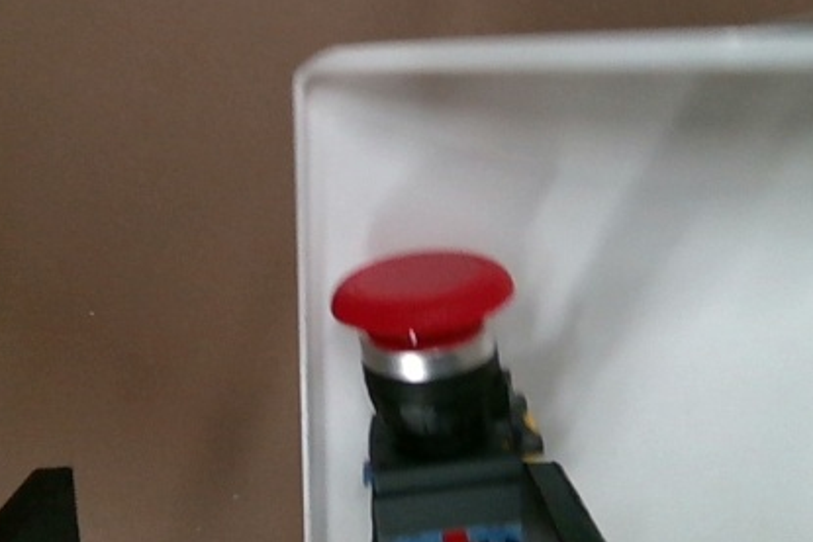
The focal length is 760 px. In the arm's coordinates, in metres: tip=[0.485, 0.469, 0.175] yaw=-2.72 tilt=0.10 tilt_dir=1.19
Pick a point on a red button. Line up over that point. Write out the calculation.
Red button: pixel (420, 298)
Going straight down, the gripper lands at: (348, 263)
Error right in the picture ≈ 0.026 m
Error up in the picture ≈ 0.040 m (measured parallel to the ground, though from here the point appears below the landing spot)
Picture right, in the arm's axes = (cos(yaw), sin(yaw)) = (cos(-2.72), sin(-2.72)) = (-0.912, -0.409)
Picture up, in the arm's axes = (-sin(yaw), cos(yaw)) = (0.409, -0.912)
Move = error right × picture right + error up × picture up = 0.026 × (-0.912, -0.409) + 0.040 × (0.409, -0.912) = (-0.007, -0.047) m
Goal = tip + move = (0.485, 0.469) + (-0.007, -0.047) = (0.478, 0.422) m
Length of the move = √((-0.007)² + (-0.047)²) = 0.048 m
Already lined up (within 0.02 m)? 0.048 ≥ 0.02, so no
